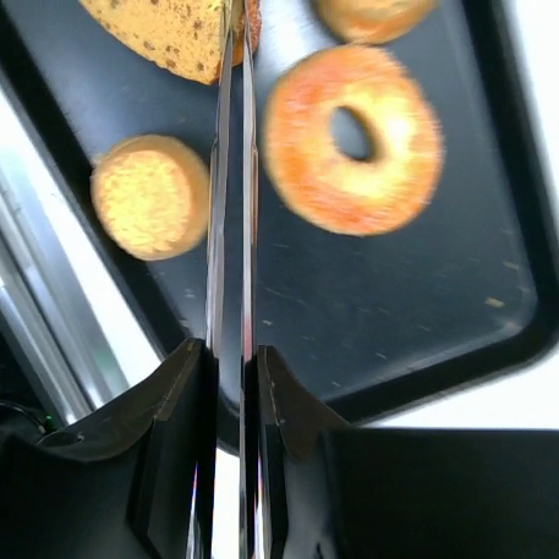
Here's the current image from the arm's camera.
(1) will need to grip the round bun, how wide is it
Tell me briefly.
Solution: roughly 6.0 centimetres
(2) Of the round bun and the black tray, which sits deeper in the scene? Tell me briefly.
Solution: That's the black tray.
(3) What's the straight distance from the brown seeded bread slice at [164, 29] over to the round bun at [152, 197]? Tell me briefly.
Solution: 7.6 centimetres
